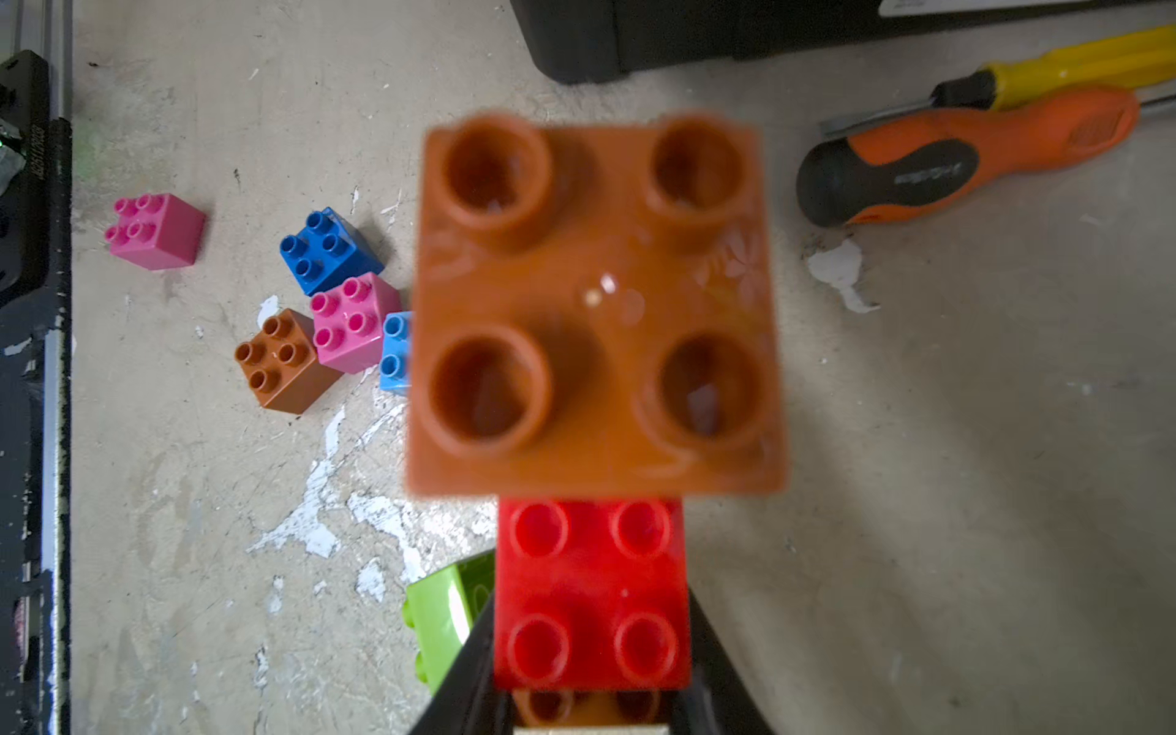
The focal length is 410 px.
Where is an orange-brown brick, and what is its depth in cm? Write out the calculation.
Position in the image: (288, 376)
Endpoints: (249, 386), (313, 349)
Apparent span = √((313 - 249)² + (386 - 349)²) = 74 px
Real span ≈ 3.1 cm
Depth = focal length × real span / apparent span = 410 × 3.1 / 74 = 17.2 cm
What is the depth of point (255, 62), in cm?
26.9
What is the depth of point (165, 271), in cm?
23.8
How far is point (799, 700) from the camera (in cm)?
13.6
